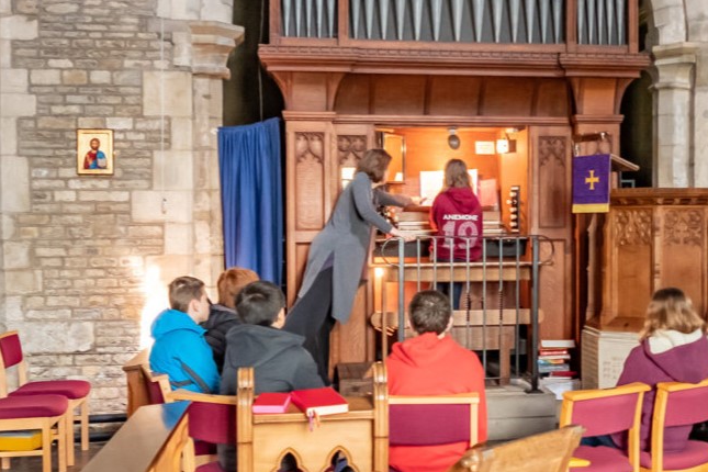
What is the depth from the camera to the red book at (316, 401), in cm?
304.8
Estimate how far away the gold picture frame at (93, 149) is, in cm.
679.7
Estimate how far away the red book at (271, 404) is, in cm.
303.9
